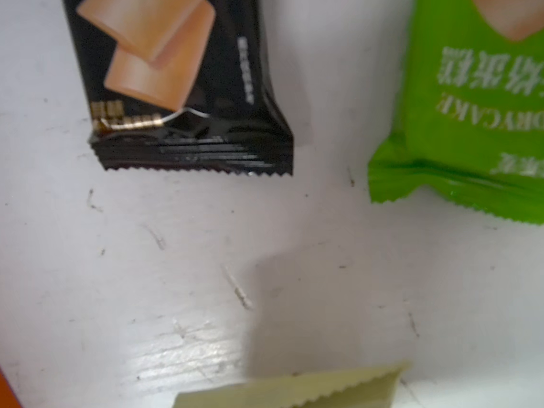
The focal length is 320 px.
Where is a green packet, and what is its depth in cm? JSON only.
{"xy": [513, 16], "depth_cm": 7.1}
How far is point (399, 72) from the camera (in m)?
0.085
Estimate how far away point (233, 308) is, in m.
0.101
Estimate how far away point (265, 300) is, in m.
0.101
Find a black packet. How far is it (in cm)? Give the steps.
Location: (226, 132)
Opposite edges: (83, 81), (265, 45)
Span in pixels = √((265 - 83)² + (81 - 45)²) = 186 px
True span ≈ 4.4 cm
Depth = focal length · true span / span in pixels = 320 · 4.4 / 186 = 7.6 cm
